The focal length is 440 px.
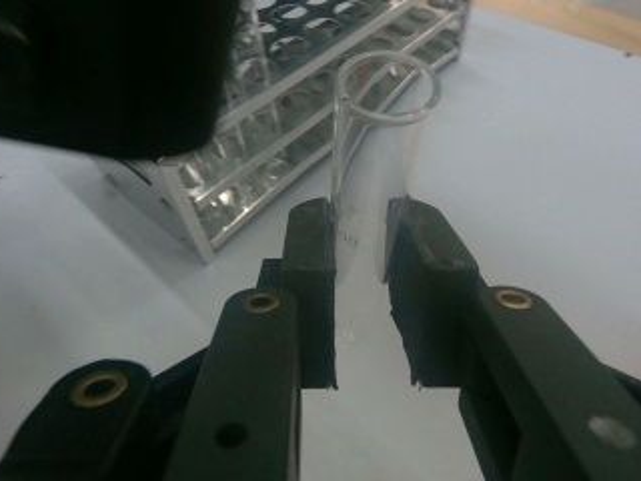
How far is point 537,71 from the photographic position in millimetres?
309

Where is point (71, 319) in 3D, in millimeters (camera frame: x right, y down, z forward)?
(-120, 38, 210)

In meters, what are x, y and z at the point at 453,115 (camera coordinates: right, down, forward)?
(0.088, -0.083, 0.285)

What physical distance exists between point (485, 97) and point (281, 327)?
28.0 centimetres

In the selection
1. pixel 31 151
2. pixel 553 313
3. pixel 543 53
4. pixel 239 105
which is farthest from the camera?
pixel 543 53

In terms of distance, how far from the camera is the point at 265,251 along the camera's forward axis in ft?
0.75

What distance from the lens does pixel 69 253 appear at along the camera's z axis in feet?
0.77

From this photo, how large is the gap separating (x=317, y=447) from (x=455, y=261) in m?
0.12

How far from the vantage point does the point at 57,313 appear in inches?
8.38

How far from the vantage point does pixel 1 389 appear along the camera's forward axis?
0.628 feet

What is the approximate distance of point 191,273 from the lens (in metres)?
0.22

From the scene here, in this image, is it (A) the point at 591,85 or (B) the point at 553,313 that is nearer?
(B) the point at 553,313

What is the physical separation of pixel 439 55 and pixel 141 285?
245 mm

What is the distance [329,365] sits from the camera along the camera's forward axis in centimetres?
7.9

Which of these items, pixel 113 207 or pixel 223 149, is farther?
pixel 113 207

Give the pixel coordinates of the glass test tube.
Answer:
(375,149)

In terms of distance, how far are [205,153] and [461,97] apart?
19.1cm

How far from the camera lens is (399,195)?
0.281 ft
